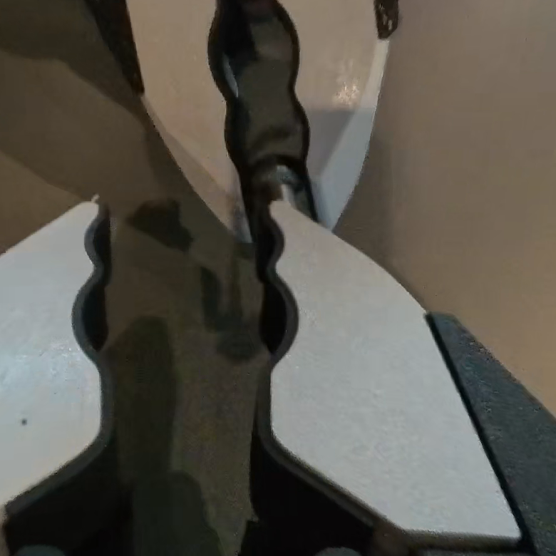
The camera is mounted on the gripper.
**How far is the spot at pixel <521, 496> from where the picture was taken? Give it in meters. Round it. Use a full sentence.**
From the lens, the spot at pixel <521, 496> is about 0.07 meters away.

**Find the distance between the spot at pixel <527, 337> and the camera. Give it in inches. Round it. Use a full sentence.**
The spot at pixel <527, 337> sits 7 inches from the camera.

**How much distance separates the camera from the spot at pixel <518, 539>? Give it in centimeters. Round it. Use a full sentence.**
Looking through the camera, the spot at pixel <518, 539> is about 7 centimeters away.

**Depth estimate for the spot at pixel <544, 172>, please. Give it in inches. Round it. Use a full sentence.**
The camera sees the spot at pixel <544, 172> at a depth of 8 inches.

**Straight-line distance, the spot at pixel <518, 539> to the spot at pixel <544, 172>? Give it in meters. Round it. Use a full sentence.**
Between the spot at pixel <518, 539> and the spot at pixel <544, 172>, the distance is 0.17 meters.

